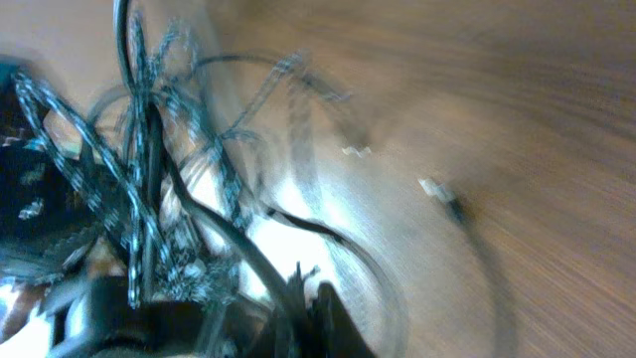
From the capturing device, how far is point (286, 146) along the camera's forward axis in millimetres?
389

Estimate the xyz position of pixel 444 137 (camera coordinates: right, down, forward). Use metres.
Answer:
(0.100, -0.031, 0.248)

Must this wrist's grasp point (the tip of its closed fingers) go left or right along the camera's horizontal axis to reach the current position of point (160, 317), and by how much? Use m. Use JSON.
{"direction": "left", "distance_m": 0.153}

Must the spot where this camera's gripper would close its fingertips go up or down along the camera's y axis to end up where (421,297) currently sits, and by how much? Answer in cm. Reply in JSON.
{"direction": "down", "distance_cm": 5.2}

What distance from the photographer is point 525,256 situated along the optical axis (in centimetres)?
19.4

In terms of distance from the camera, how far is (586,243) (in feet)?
0.575

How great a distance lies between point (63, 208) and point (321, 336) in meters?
0.181

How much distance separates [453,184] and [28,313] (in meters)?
0.370

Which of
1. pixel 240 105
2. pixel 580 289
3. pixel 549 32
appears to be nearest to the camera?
pixel 580 289

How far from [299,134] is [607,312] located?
11.65 inches

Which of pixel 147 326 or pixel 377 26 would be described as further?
pixel 377 26

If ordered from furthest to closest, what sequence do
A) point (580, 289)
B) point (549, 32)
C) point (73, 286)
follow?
point (73, 286)
point (549, 32)
point (580, 289)

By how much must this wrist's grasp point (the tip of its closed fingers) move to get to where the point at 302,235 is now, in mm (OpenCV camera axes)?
(-13, 24, 240)

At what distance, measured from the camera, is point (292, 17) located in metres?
0.448

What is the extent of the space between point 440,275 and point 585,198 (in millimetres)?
98

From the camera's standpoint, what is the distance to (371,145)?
298 mm

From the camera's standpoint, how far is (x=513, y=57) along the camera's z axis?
0.739 ft

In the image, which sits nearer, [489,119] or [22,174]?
[22,174]

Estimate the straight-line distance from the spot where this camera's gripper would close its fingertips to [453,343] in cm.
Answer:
16.5

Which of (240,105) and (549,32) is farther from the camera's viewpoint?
(240,105)

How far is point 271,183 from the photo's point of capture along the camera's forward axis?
0.393 meters

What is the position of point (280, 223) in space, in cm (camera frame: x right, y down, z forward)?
(-3.9, 5.0, 36.4)

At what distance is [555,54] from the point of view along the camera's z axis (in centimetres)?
20.7

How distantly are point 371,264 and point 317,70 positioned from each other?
0.233m

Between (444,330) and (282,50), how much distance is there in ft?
1.268

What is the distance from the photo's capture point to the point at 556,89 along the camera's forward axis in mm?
202

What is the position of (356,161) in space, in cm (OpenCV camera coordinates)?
(3.9, -1.6, 30.6)
